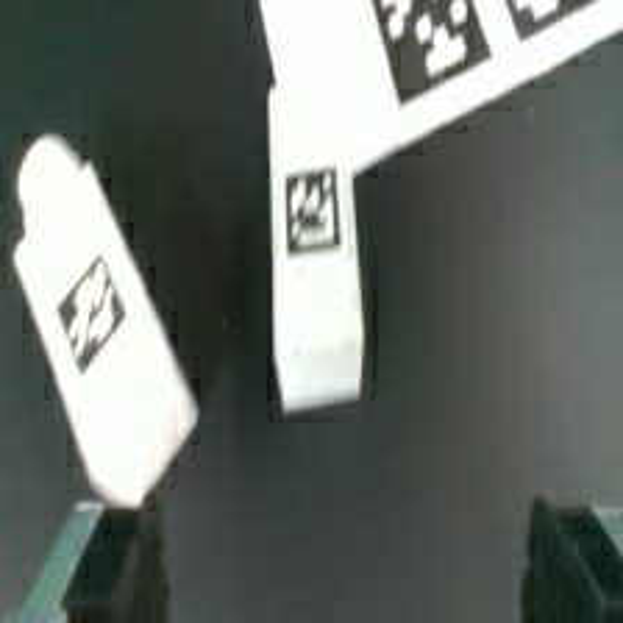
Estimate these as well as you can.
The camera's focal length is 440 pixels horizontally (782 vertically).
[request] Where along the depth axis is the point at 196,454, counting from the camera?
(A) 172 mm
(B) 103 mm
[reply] A
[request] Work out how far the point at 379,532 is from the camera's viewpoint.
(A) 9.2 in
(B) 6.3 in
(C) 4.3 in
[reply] B
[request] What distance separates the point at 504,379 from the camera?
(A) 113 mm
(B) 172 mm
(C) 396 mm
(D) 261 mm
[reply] B
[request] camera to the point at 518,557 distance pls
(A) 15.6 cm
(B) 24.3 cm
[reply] A
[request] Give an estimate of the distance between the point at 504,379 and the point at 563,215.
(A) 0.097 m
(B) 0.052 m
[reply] B
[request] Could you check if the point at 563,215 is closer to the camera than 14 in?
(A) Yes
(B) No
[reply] A
